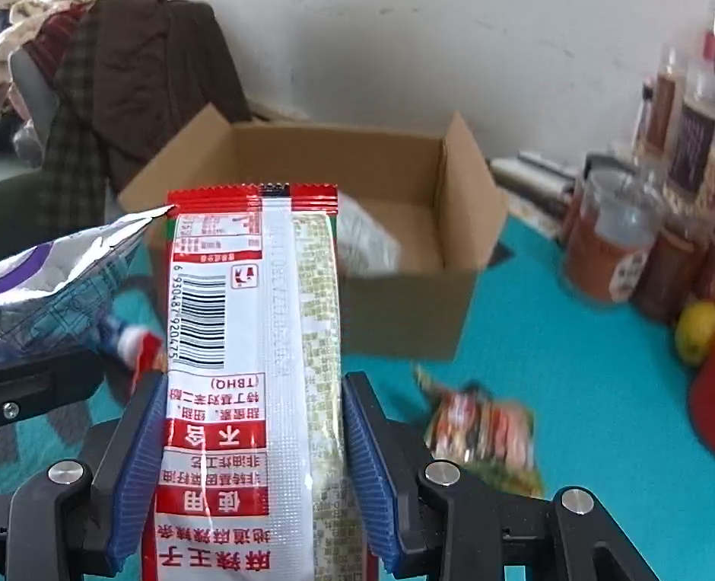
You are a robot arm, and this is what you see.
Of point (123,145) and point (181,186), the lower depth value goes to point (181,186).
Looking through the camera, point (320,76) is about 910 millimeters away.
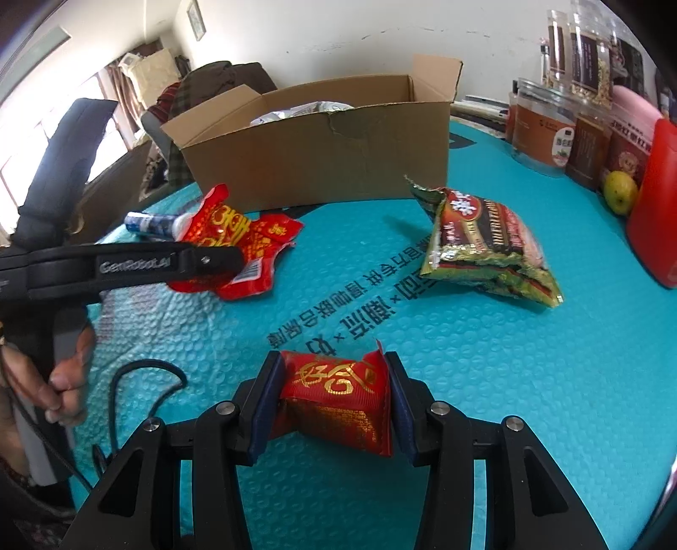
Of point (427,472) and point (482,307), the lower depth value goes to point (427,472).
Looking through the camera, point (526,177) is about 216 millimeters away.
